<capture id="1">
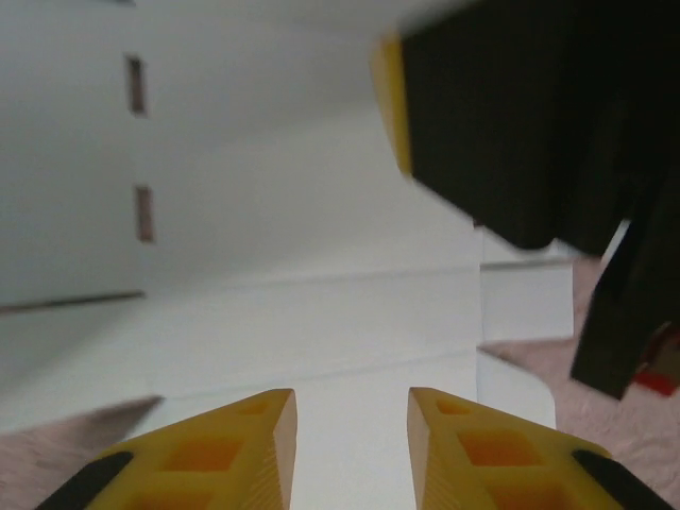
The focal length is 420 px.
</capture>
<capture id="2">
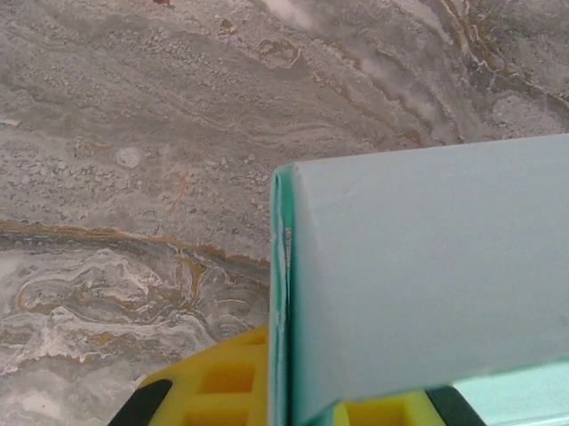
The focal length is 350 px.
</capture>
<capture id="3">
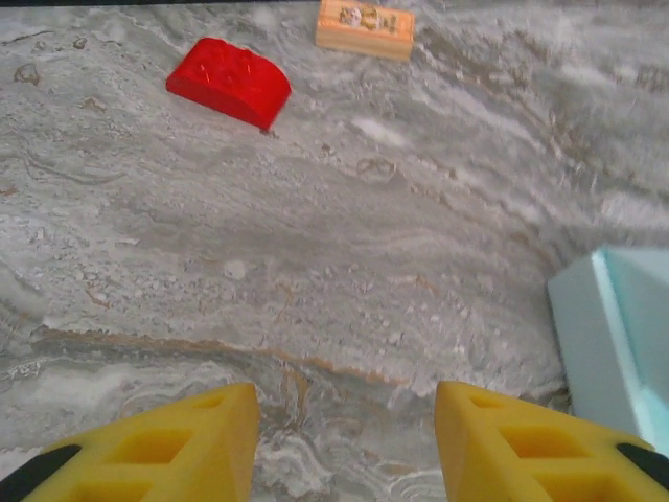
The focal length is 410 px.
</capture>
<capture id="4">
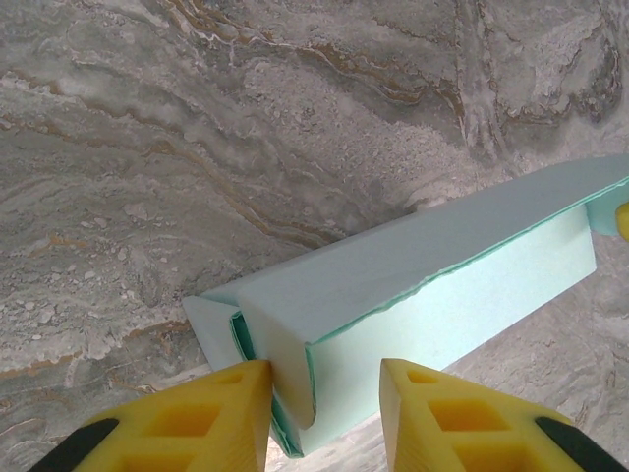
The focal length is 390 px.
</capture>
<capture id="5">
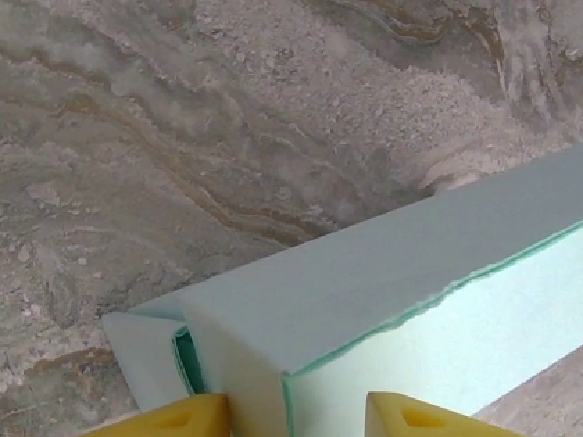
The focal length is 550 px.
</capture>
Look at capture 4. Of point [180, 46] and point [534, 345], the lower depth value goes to point [180, 46].
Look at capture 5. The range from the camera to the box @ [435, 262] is 0.111 meters.
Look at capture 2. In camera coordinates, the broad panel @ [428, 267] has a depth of 0.077 meters.
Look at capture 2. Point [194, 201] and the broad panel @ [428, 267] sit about 0.122 meters from each other.
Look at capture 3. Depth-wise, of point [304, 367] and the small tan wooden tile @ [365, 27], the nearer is point [304, 367].
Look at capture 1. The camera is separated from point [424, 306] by 0.193 meters.
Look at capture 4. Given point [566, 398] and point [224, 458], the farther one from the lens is point [566, 398].
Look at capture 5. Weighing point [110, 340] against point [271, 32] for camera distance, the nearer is point [110, 340].
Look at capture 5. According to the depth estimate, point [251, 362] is 0.087 meters from the camera.
